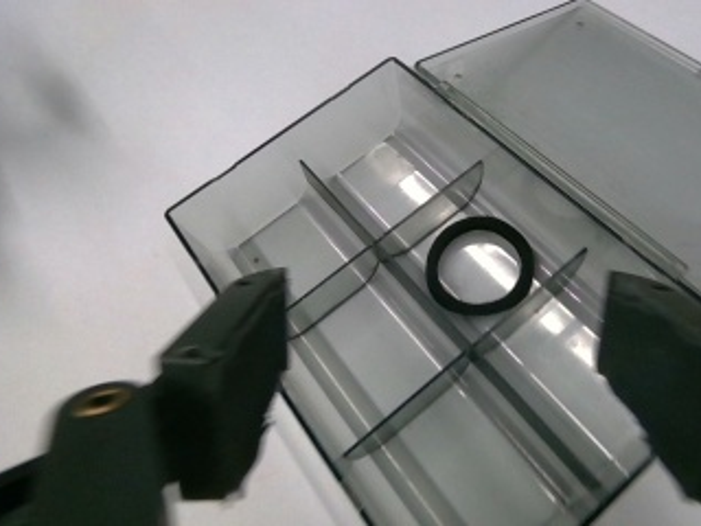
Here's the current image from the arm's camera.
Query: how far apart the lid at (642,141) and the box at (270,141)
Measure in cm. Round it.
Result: around 17 cm
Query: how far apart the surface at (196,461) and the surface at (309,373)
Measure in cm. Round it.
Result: around 14 cm
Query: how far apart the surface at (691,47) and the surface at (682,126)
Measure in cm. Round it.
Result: around 5 cm
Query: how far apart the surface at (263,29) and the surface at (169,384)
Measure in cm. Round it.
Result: around 30 cm
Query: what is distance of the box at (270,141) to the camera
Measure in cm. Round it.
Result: around 21 cm
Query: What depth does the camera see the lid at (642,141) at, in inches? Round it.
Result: around 8 in
